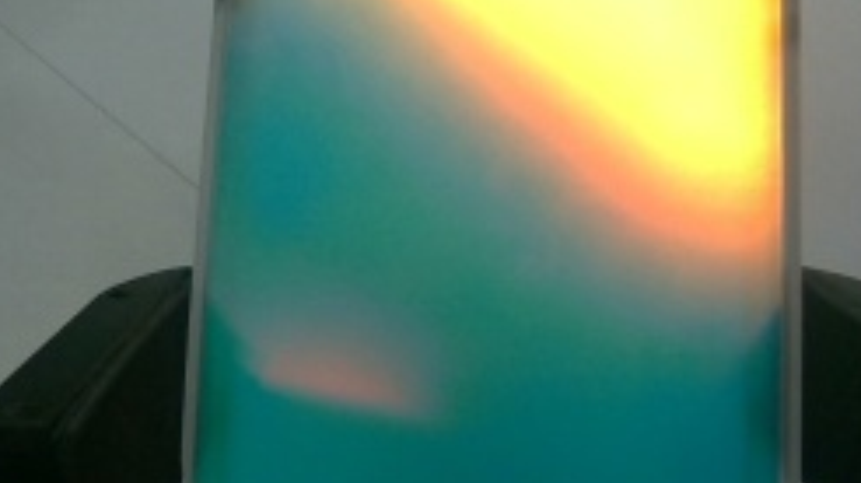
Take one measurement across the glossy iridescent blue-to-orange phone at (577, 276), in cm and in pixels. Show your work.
Actual size ≈ 6.6 cm
Opposite edges: (197, 276), (796, 276)
Apparent size = 796 - 197 = 599 px
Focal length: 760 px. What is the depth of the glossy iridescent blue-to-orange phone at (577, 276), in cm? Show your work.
Depth = focal length × actual size / apparent size = 760 × 6.6 / 599 = 8.4 cm
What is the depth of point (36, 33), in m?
0.309
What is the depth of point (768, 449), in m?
0.082
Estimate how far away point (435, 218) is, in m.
0.083
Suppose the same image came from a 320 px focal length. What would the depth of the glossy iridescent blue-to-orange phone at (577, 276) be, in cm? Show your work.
Depth = focal length × actual size / apparent size = 320 × 6.6 / 599 = 3.5 cm
